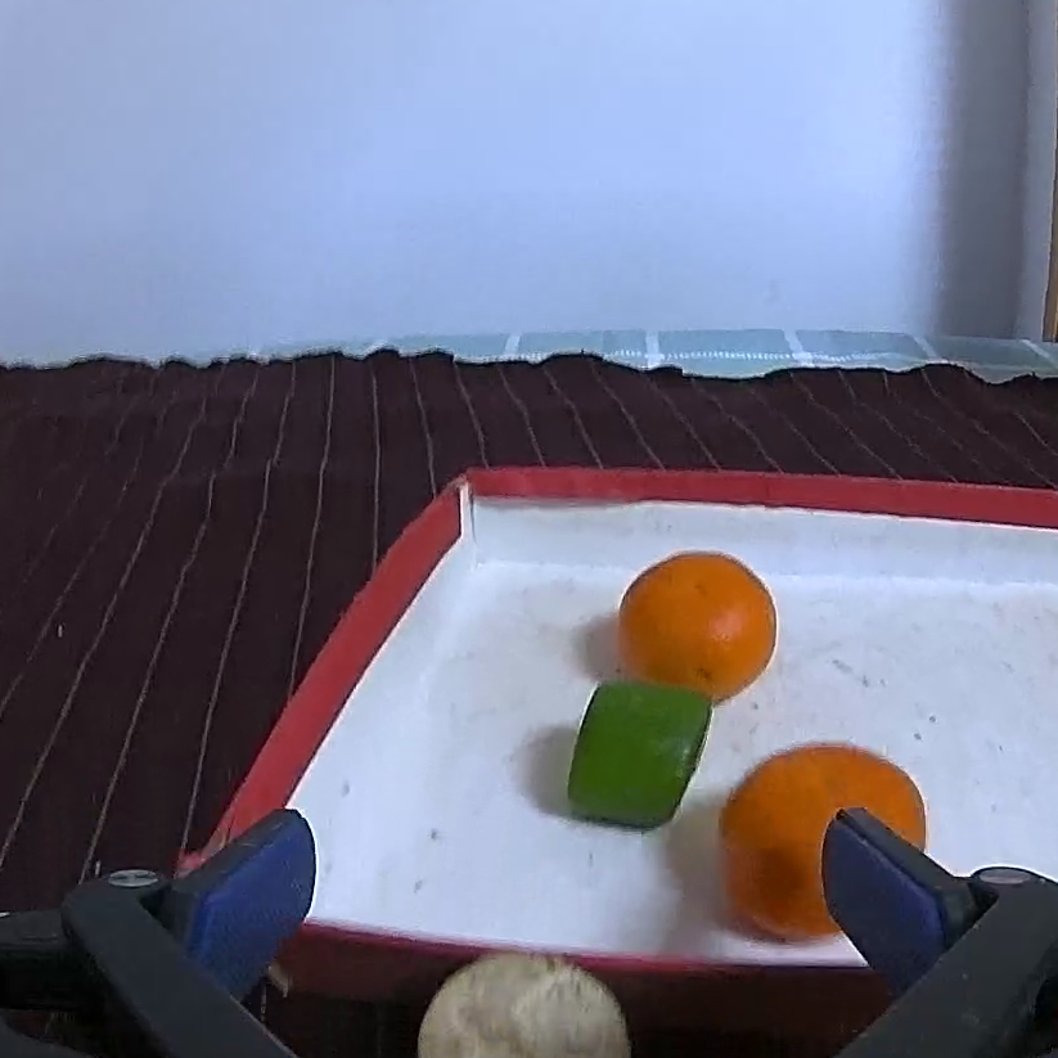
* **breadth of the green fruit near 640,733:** 2.7cm
